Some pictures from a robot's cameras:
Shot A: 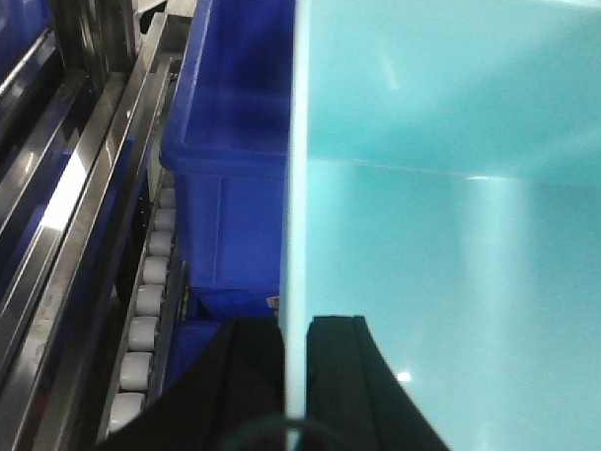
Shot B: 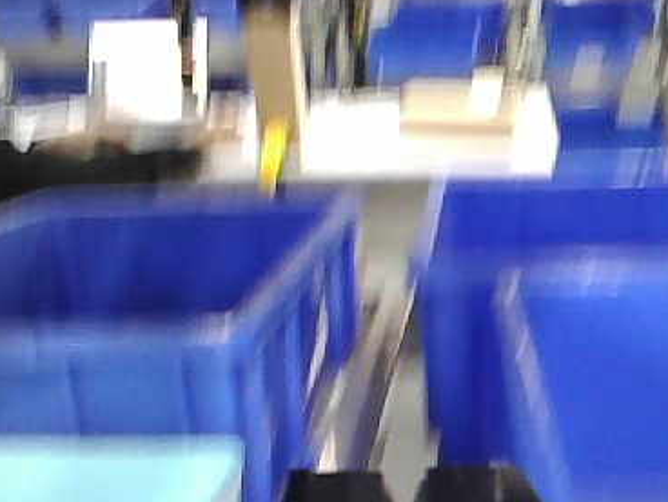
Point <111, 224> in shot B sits 913 millimeters from the camera.
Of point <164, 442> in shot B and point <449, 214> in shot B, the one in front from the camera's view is point <164, 442> in shot B.
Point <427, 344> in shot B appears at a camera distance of 660 millimeters.
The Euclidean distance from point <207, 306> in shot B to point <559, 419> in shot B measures 430 millimeters.
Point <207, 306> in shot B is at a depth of 928 millimeters.
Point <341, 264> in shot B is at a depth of 853 millimeters.
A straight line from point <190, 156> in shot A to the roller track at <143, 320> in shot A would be 188 millimeters long.
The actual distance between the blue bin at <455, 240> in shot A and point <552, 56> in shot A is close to 94 millimeters.
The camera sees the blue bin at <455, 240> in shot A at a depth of 237 millimeters.
